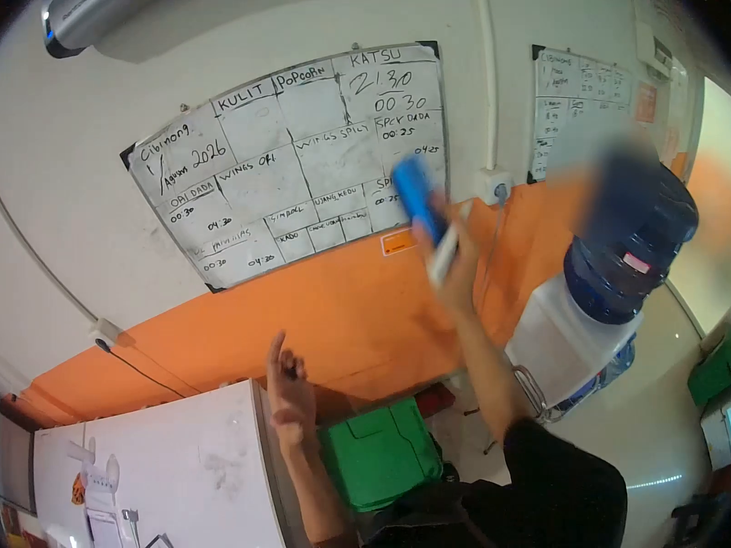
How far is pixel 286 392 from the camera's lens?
1.118 ft

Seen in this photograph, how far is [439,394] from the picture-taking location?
4.996 ft

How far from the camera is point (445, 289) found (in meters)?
0.332

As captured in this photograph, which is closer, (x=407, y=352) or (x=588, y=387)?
(x=588, y=387)

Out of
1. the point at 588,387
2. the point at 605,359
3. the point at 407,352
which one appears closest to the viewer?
the point at 605,359

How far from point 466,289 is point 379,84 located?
0.369m

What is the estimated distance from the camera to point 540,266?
0.965 metres

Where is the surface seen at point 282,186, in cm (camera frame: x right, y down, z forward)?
(-15.3, -16.6, 49.4)

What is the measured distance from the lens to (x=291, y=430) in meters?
0.303

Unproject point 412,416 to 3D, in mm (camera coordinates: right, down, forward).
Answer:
(176, 517, 917)

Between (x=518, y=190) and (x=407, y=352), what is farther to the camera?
(x=407, y=352)

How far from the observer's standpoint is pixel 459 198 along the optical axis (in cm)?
64.1

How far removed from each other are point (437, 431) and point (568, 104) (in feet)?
4.957

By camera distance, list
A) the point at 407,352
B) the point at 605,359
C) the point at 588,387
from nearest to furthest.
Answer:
the point at 605,359 → the point at 588,387 → the point at 407,352

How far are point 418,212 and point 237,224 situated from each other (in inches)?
14.48

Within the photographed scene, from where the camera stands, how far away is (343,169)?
50.8 centimetres

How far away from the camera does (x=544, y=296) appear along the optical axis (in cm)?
64.6

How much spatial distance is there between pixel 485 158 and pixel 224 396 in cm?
100.1

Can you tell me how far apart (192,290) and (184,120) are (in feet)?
1.268

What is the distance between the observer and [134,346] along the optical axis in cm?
62.1

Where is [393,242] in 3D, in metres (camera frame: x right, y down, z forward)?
(0.068, -0.077, 0.678)

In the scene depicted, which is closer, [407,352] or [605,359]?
[605,359]

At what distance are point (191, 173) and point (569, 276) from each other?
0.844 metres
